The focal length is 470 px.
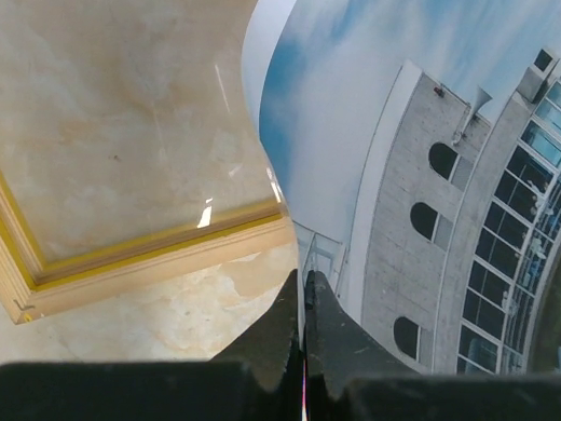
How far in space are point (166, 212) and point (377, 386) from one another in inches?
9.21

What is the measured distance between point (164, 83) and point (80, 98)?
0.040 meters

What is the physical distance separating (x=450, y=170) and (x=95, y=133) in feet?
0.617

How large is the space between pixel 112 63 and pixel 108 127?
0.031 metres

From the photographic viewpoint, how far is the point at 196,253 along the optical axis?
0.268 metres

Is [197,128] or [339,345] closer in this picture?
[339,345]

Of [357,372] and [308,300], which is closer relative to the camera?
[357,372]

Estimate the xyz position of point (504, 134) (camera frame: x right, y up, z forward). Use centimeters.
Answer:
(12.8, 4.3, 25.9)

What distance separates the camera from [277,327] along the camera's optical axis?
9.8cm

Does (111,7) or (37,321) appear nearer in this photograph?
(111,7)

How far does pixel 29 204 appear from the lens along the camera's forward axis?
242mm

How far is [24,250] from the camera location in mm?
247

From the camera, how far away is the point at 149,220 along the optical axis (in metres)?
0.257

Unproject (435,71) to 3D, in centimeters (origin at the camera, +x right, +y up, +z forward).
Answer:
(8.2, 7.3, 24.4)

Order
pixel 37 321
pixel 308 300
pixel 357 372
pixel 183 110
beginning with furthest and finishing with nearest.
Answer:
pixel 37 321, pixel 183 110, pixel 308 300, pixel 357 372

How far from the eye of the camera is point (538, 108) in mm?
261

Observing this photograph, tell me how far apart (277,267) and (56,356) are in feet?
0.453

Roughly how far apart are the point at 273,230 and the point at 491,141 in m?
0.134

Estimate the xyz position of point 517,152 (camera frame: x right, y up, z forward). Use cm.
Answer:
(13.8, 3.4, 26.4)

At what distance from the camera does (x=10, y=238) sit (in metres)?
0.242

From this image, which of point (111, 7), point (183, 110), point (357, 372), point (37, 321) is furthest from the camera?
point (37, 321)

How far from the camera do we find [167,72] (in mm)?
233

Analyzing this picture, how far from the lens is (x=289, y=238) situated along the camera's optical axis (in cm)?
27.7
